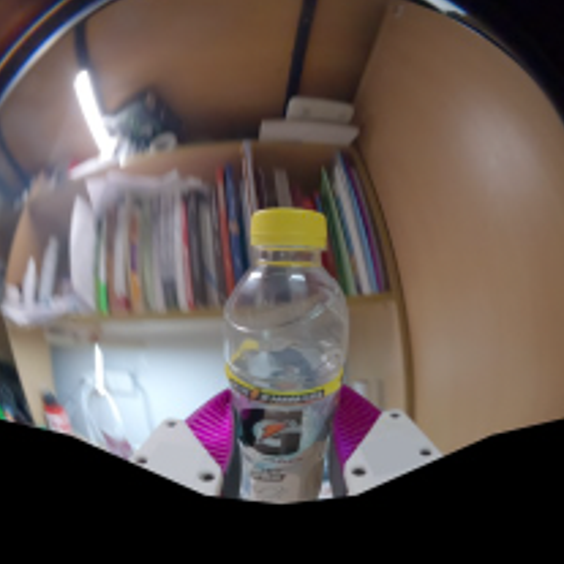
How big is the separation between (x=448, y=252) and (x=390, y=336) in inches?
7.75

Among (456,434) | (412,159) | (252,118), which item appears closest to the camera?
(456,434)

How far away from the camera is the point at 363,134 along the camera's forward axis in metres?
0.468

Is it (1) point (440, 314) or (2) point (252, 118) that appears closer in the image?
(1) point (440, 314)

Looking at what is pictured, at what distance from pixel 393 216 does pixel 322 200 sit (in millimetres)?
171

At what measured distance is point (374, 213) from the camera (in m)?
0.448

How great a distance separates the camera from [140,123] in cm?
40.1

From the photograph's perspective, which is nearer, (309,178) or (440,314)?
(440,314)

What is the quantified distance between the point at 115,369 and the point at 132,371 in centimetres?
7.1

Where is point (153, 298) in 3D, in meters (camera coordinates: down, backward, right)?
(0.029, -0.395, -0.237)

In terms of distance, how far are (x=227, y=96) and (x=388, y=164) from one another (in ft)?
1.431

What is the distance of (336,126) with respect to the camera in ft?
1.438

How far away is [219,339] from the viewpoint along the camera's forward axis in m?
0.713

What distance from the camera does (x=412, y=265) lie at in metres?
0.377

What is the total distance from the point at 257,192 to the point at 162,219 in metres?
0.205

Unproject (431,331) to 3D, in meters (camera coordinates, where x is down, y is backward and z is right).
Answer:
(0.079, -0.328, 0.245)

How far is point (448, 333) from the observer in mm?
288

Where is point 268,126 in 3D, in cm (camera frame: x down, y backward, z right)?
(-33.3, -43.0, -2.9)

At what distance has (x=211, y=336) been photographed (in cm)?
71.2

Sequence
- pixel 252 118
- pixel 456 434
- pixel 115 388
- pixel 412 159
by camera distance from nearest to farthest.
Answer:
pixel 456 434 < pixel 412 159 < pixel 252 118 < pixel 115 388

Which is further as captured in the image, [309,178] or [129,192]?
[309,178]

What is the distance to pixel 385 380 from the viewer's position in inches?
16.53

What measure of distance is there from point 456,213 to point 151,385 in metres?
0.880
